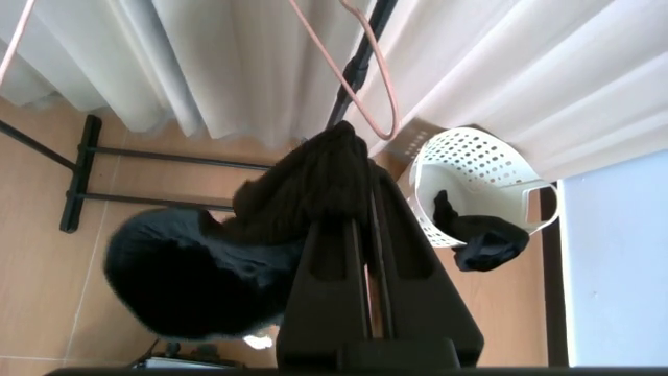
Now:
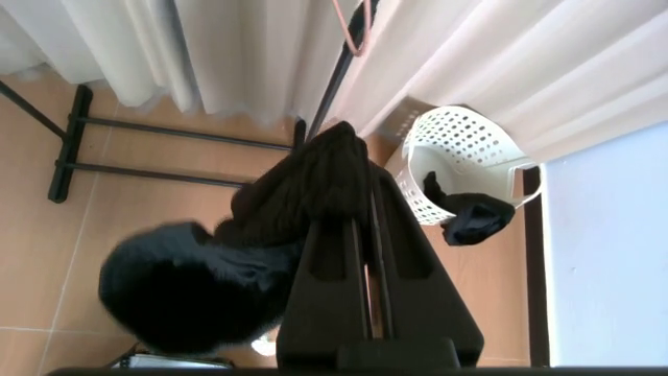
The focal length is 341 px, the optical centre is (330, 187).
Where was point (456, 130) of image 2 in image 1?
[467, 149]
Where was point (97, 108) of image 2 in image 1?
[106, 136]
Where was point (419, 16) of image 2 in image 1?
[422, 46]
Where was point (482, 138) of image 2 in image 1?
[494, 158]
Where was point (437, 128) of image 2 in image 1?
[447, 148]
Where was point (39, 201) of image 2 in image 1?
[51, 232]
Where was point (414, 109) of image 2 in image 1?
[423, 130]
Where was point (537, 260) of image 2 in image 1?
[555, 281]
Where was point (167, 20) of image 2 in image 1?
[166, 58]
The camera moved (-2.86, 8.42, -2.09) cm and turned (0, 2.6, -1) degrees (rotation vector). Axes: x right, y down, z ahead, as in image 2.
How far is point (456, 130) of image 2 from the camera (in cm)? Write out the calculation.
In image 1: (467, 149)
Lens distortion: small
Corrected for the turn = (467, 149) rotated by (0, -2.6, 1) degrees = (450, 152)
Parallax in y = 152 - 130 = 22 px
Pixels from centre = 152 - 187 = -35 px
Depth = (focal length * move down - pixels from centre * move ahead) / parallax = (341 * 8.42 - (-35) * (-2.09)) / 22 = (2871.22 - 73.15) / 22 = 2798.07 / 22 = 127.2 cm
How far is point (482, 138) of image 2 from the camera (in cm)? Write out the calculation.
In image 1: (494, 158)
Lens distortion: small
Corrected for the turn = (494, 158) rotated by (0, -2.6, 1) degrees = (476, 161)
Parallax in y = 161 - 138 = 23 px
Pixels from centre = 161 - 187 = -26 px
Depth = (focal length * move down - pixels from centre * move ahead) / parallax = (341 * 8.42 - (-26) * (-2.09)) / 23 = (2871.22 - 54.34) / 23 = 2816.88 / 23 = 122.5 cm
